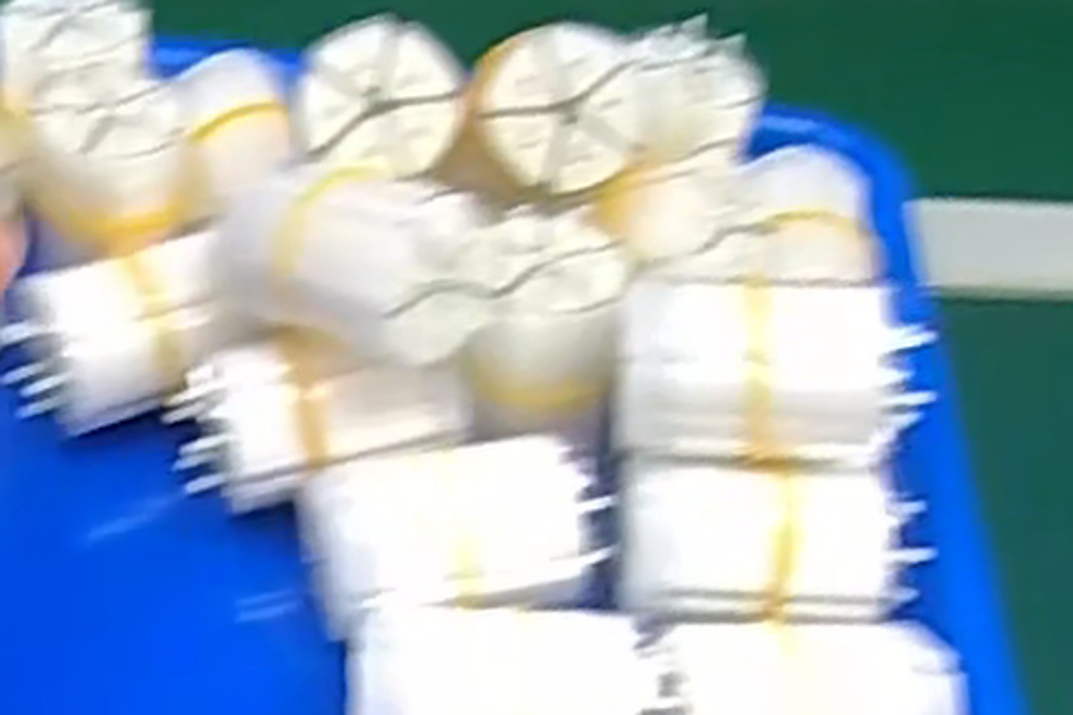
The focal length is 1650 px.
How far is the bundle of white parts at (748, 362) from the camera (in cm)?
36.0
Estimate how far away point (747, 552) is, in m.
0.350
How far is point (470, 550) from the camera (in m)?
0.349
